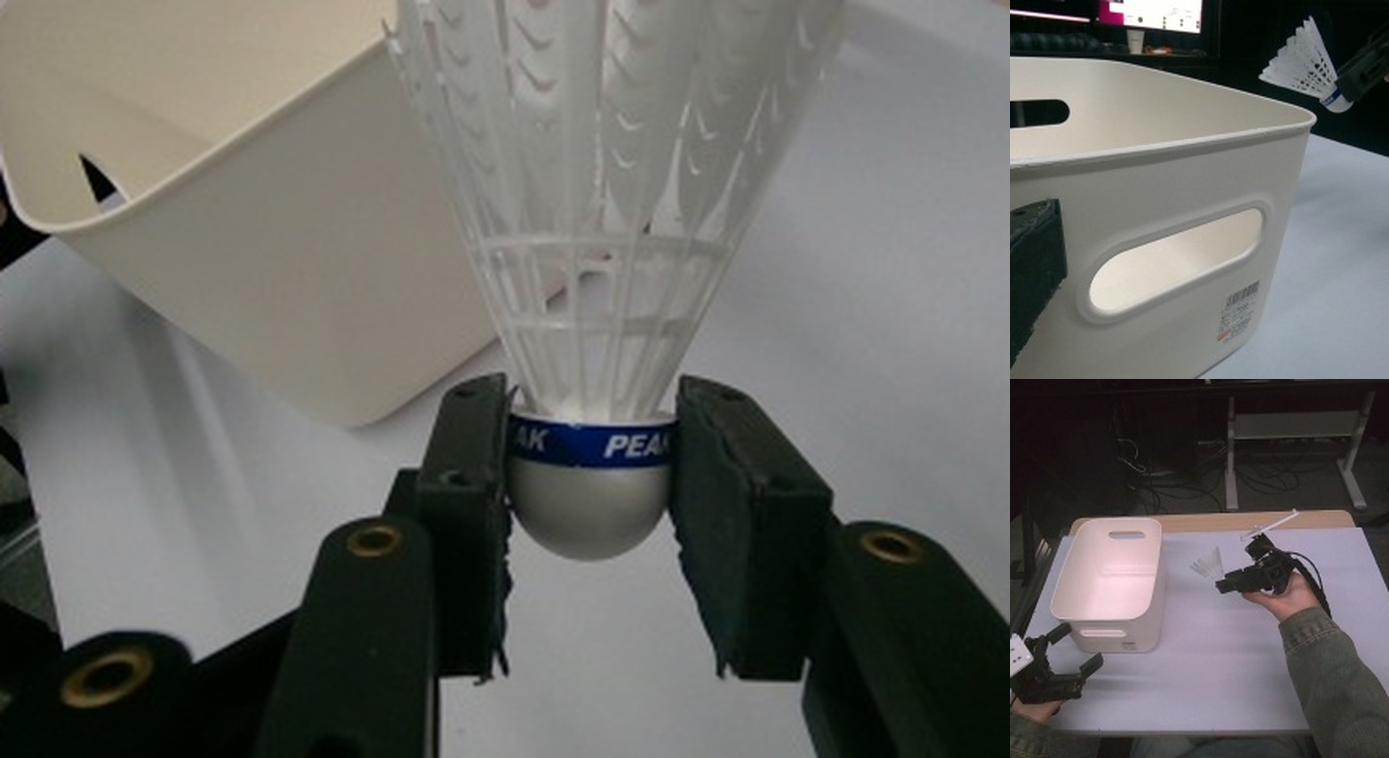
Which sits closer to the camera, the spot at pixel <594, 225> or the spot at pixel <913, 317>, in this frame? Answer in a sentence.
That would be the spot at pixel <594, 225>.

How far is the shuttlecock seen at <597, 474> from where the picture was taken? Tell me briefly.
Estimated at 0.082m.

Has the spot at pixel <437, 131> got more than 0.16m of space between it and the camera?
No

